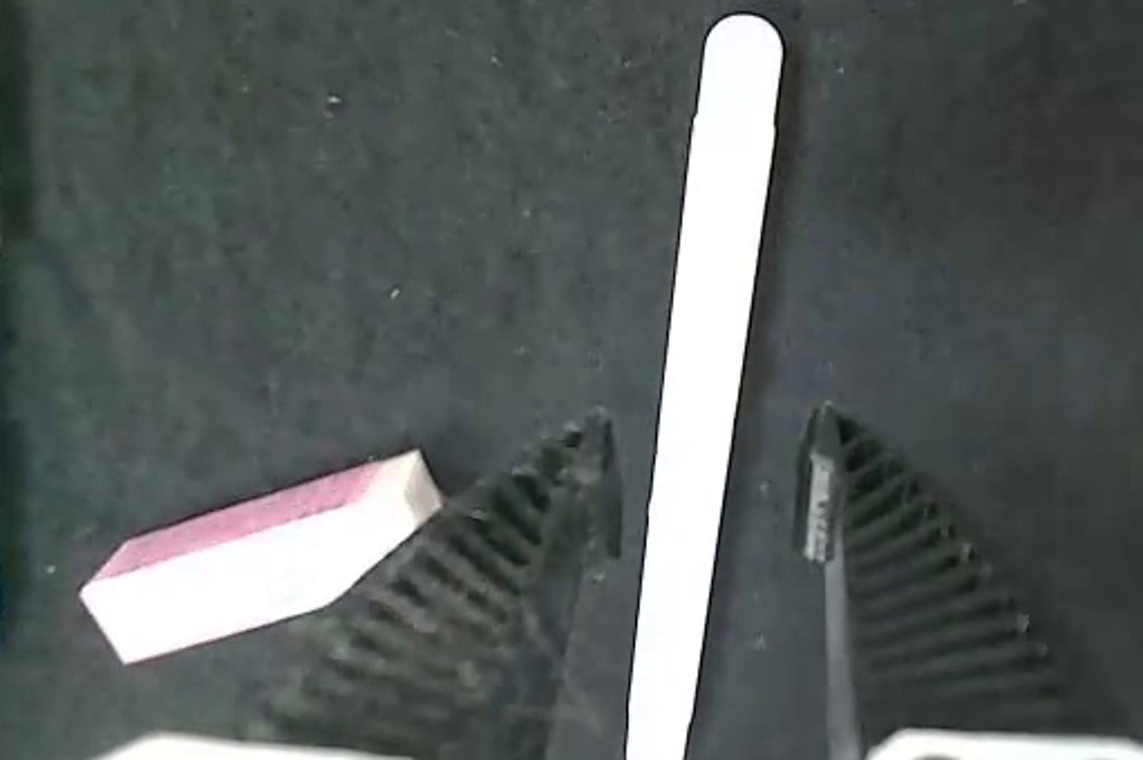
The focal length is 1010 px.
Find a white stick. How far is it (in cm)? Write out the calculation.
Location: (705, 399)
Endpoints: (660, 395), (739, 406)
Size in the image = sqrt((739 - 660)**2 + (406 - 395)**2) = 80 px
Physical size ~ 1.3 cm
Distance from the camera = focal length * physical size / size in the image = 1010 * 1.3 / 80 = 16.4 cm
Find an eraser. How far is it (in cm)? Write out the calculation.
Location: (265, 555)
Endpoints: (246, 500), (284, 617)
Size in the image = sqrt((284 - 246)**2 + (617 - 500)**2) = 123 px
Physical size ~ 2.1 cm
Distance from the camera = focal length * physical size / size in the image = 1010 * 2.1 / 123 = 17.2 cm
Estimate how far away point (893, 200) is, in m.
0.16
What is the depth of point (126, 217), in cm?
16.0
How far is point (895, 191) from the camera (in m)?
0.16
